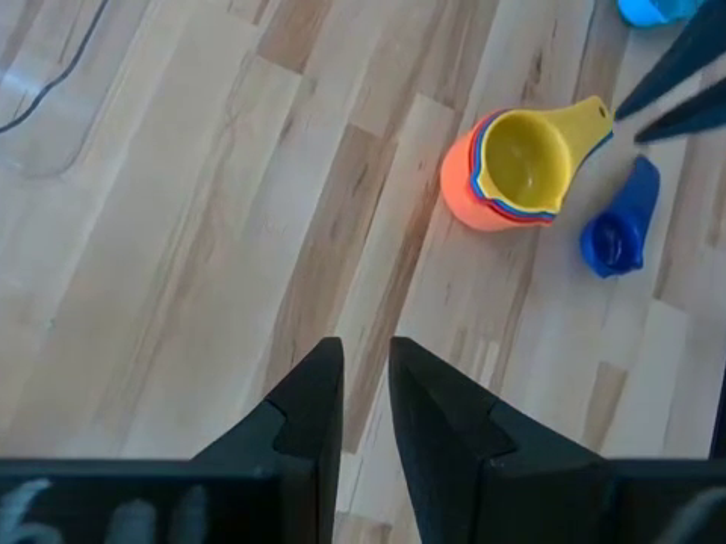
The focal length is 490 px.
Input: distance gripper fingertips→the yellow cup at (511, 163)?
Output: Around 30.1 cm to the yellow cup at (511, 163).
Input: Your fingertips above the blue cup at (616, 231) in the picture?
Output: No.
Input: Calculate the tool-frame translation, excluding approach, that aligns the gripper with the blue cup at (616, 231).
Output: Shift 23.6 cm right and 5.0 cm down.
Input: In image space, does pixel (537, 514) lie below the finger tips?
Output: Yes.
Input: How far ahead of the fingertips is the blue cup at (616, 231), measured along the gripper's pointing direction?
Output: About 30.7 cm.
